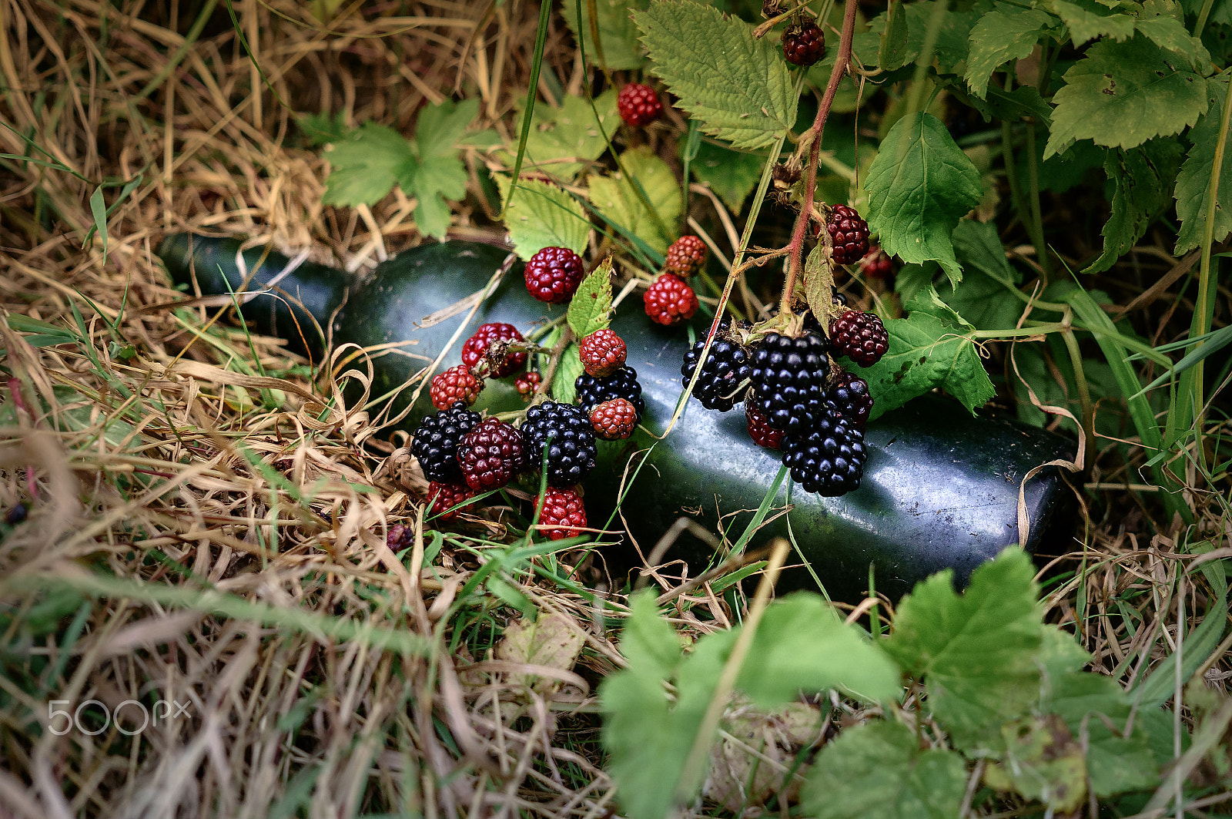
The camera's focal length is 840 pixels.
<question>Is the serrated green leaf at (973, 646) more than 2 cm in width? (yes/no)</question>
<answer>yes</answer>
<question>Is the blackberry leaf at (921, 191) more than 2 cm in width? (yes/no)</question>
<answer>yes</answer>
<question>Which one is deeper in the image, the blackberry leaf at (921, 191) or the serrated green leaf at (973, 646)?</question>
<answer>The farther one is the blackberry leaf.</answer>
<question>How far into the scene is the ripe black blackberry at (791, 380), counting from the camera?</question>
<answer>19.9 cm from the camera.</answer>
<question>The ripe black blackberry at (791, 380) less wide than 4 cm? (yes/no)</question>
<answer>yes</answer>
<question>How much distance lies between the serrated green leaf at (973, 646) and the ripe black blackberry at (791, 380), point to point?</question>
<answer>My estimate is 6.9 cm.</answer>
